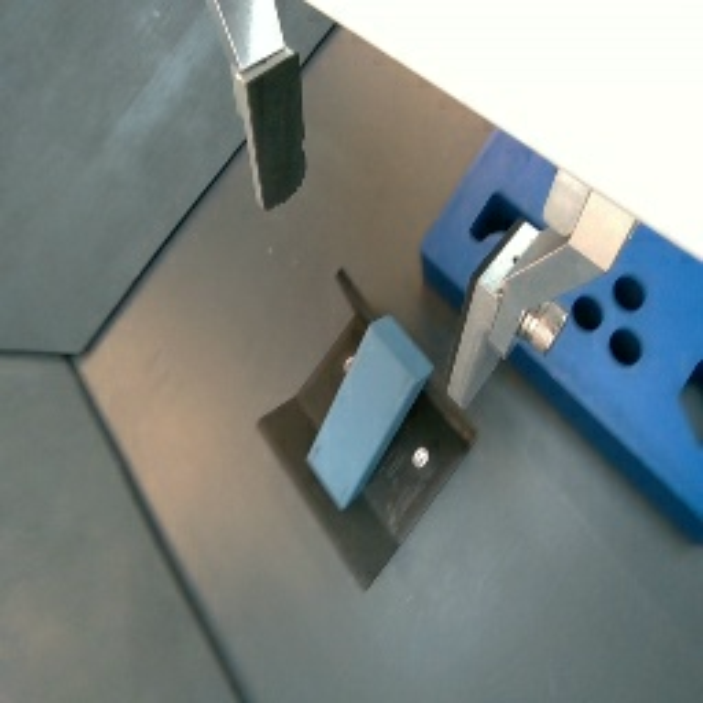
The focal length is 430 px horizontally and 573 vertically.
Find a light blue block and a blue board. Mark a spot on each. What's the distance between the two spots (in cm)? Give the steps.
Light blue block: pixel (385, 374), depth ≈ 26.2 cm
Blue board: pixel (652, 413), depth ≈ 25.2 cm
Offset in the image plane ≈ 15.8 cm
Depth offset = 26.2 − 25.2 = 1.0 cm
Straight-line distance = √(offset in the image plane² + depth offset²) = √(15.8² + 1.0²) = 15.8 cm
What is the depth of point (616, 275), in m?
0.27
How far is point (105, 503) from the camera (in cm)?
35.6
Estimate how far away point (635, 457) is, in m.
0.25
